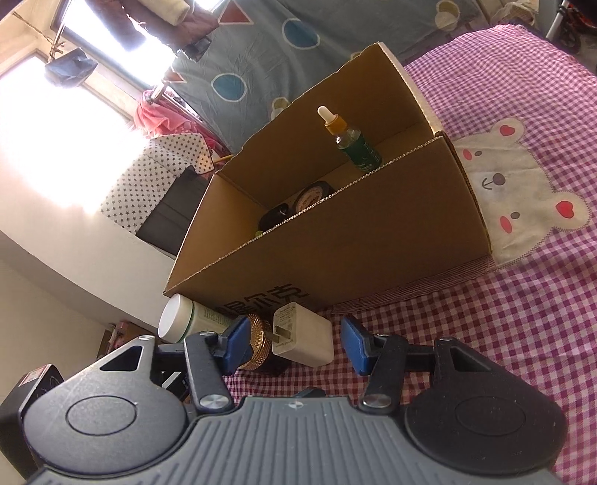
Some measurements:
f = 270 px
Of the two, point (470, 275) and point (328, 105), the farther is point (328, 105).
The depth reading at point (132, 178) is 100.7 cm.
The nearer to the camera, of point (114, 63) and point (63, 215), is point (63, 215).
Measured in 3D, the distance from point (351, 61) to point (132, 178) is 108.0 cm.
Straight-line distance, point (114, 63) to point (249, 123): 132.1 cm.
